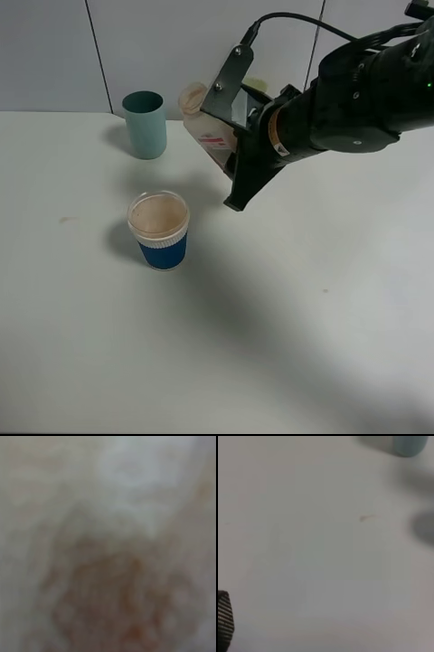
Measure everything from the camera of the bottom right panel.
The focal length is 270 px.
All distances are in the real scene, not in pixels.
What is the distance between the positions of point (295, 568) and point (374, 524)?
145 millimetres

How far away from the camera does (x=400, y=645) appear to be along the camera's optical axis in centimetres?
32.6

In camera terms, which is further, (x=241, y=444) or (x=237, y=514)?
(x=241, y=444)

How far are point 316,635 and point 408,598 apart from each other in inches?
5.10

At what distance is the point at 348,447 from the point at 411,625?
0.367 m

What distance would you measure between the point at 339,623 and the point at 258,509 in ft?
0.783

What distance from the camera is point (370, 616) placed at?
34.8cm

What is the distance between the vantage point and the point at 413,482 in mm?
486

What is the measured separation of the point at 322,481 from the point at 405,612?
269 millimetres

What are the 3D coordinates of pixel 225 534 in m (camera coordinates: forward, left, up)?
(0.435, 0.159, 0.015)

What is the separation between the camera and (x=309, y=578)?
38.4cm

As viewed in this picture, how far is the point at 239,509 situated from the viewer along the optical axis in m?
0.465

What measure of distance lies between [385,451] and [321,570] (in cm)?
29.4

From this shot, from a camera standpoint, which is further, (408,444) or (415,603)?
(408,444)

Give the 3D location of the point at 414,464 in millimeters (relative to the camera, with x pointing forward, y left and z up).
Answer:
(515, -165, 148)

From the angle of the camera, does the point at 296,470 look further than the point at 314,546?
Yes

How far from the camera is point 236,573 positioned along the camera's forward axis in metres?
0.392

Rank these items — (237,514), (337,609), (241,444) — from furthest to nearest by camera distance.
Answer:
(241,444)
(237,514)
(337,609)

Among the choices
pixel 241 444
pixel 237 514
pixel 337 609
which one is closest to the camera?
pixel 337 609

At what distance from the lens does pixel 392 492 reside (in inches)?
18.62

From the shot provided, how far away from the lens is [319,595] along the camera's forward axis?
1.205 feet

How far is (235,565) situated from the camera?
400 mm

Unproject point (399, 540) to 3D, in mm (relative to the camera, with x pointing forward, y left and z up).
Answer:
(416, -111, 4)
